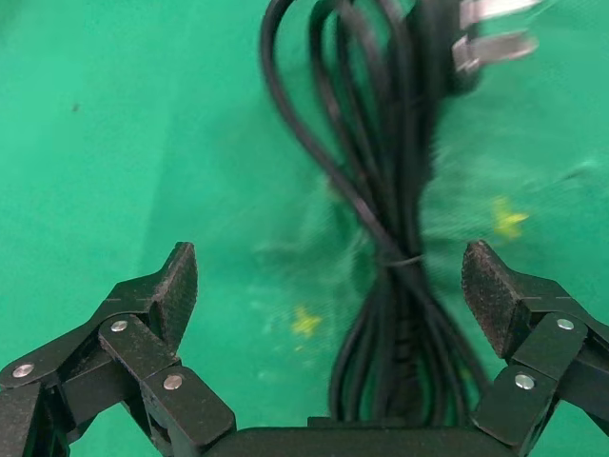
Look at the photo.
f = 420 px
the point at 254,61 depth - 0.18 metres
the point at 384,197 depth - 0.16 metres
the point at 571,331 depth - 0.10 metres
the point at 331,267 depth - 0.18 metres
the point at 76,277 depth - 0.22 metres
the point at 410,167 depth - 0.16 metres
